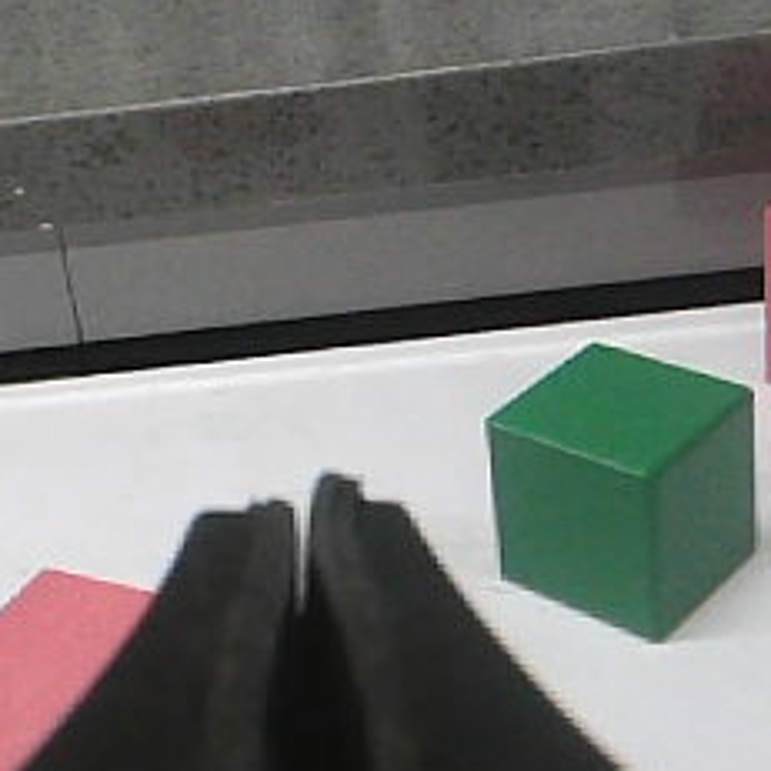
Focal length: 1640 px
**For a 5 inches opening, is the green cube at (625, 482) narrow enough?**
yep

